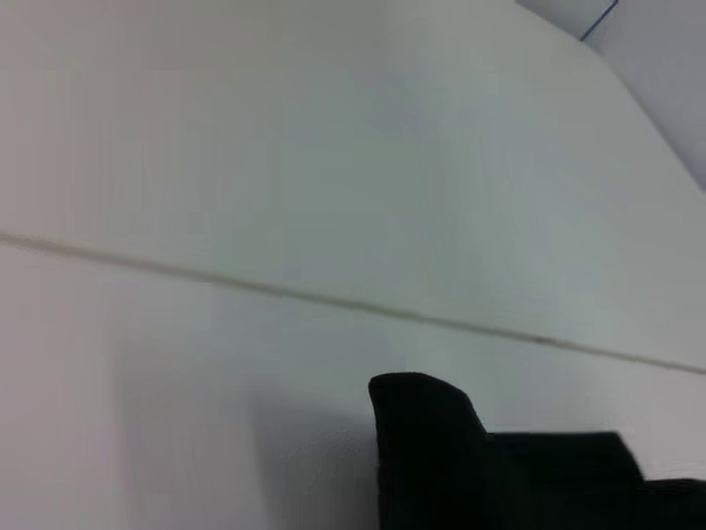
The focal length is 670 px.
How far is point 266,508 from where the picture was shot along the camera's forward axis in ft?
0.778

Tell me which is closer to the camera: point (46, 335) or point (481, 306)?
point (46, 335)

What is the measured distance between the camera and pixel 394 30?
583 mm

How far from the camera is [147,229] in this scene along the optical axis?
286 millimetres

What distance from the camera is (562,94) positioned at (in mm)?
748

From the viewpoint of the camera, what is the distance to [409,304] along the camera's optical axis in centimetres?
35.6

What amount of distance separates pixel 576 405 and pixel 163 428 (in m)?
0.246

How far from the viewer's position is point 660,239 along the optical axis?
63.4 cm

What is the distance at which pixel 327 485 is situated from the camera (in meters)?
0.256

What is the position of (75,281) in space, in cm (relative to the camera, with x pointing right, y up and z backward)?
(-10.0, -0.4, -25.1)

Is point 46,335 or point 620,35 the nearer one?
point 46,335

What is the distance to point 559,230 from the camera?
1.704 feet

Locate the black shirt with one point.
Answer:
[430,453]

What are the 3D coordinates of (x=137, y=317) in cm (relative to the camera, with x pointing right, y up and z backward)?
(-7.9, -1.8, -25.6)

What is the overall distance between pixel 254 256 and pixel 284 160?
82 millimetres

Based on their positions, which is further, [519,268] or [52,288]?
[519,268]

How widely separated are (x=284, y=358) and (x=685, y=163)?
764 mm

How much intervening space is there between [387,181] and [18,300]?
243 mm
